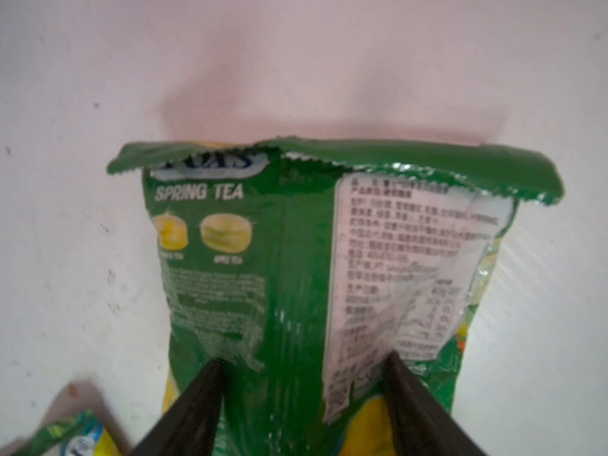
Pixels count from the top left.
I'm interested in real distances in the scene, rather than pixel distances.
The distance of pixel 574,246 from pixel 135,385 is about 19.4 cm.
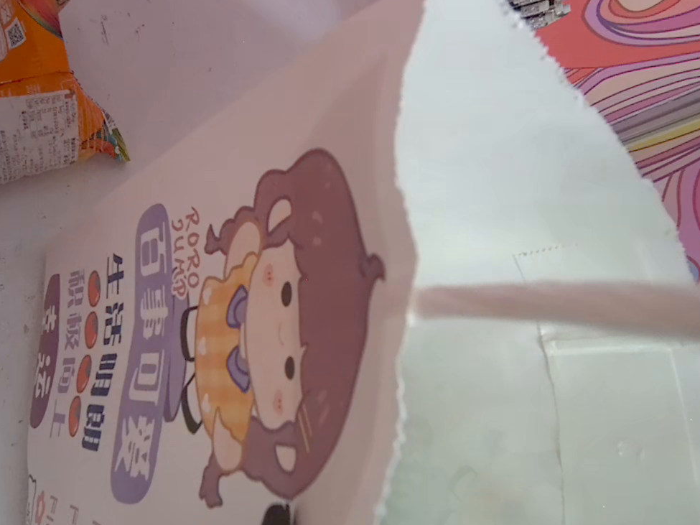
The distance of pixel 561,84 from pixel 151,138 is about 28.7 cm.
